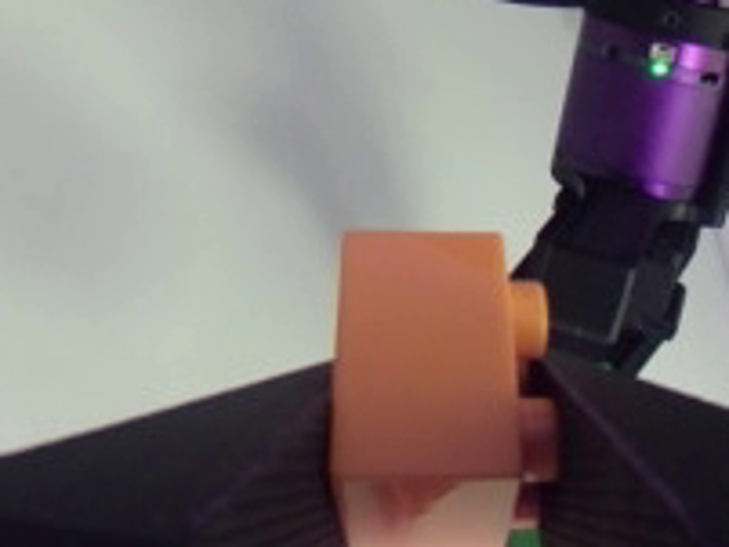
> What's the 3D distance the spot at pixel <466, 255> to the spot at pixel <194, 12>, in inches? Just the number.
9.9
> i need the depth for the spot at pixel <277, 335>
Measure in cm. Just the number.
29.7
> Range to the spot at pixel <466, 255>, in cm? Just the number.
11.7
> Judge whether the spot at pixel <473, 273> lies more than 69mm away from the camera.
Yep
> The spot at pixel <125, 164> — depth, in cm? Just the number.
27.0
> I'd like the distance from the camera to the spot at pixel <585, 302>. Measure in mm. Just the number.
214
